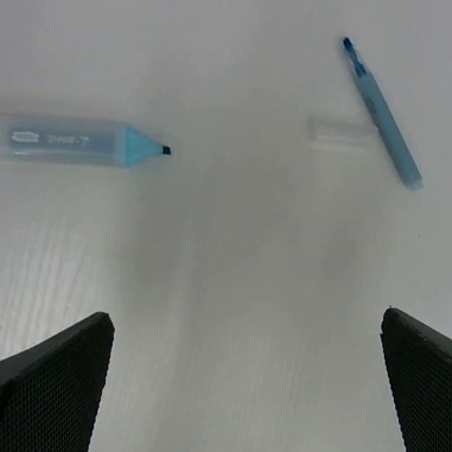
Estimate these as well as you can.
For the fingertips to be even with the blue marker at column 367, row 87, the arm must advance 19 centimetres.
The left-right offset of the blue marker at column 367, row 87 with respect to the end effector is 8 centimetres right.
